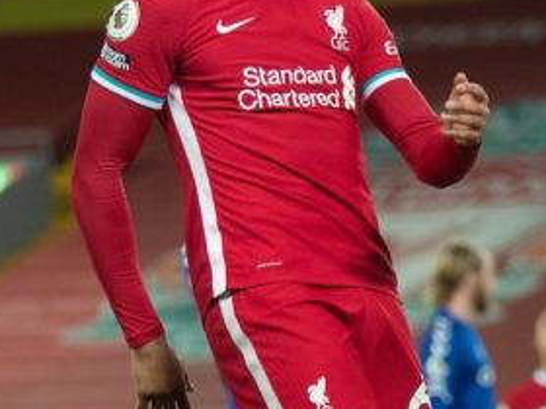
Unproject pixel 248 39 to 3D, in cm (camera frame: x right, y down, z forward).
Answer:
(-5, -35, 1011)

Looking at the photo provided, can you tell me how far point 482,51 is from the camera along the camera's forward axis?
47137 mm

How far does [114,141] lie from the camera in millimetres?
10071

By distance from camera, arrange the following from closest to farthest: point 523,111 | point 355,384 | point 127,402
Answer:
point 355,384
point 127,402
point 523,111

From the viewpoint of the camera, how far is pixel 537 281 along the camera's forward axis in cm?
3928

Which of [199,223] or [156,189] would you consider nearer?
[199,223]

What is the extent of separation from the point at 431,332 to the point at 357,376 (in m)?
7.64

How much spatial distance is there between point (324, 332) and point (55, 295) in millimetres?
33106

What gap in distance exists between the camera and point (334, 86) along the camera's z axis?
33.4 ft

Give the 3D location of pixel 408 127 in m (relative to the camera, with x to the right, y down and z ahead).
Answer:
(0.29, -0.17, 10.21)

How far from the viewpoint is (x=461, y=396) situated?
1724cm

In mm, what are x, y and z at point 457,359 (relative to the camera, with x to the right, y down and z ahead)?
(667, 561, 17175)

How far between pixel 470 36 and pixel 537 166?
4.00m

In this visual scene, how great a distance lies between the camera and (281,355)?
9675mm

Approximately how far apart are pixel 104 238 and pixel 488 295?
7.71 meters

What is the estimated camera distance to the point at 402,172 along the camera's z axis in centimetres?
4515

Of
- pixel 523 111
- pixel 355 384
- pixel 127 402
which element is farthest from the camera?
pixel 523 111

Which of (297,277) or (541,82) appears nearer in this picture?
(297,277)

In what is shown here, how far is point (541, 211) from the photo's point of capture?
1656 inches

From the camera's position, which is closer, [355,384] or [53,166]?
[355,384]

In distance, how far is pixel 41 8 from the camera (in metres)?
53.1

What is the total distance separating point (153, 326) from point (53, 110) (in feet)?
128

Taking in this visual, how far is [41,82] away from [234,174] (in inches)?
1594
